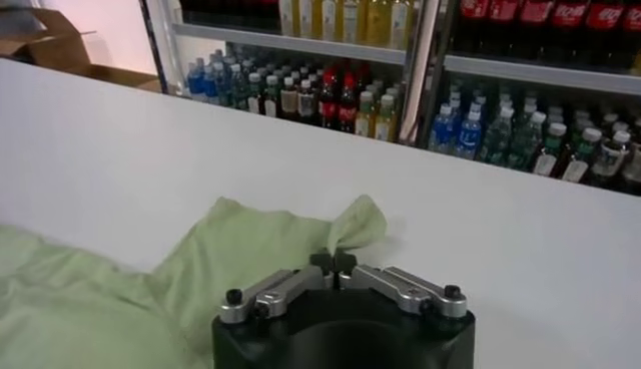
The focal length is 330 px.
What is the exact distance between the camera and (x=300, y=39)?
2.731 feet

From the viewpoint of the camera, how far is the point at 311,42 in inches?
32.32
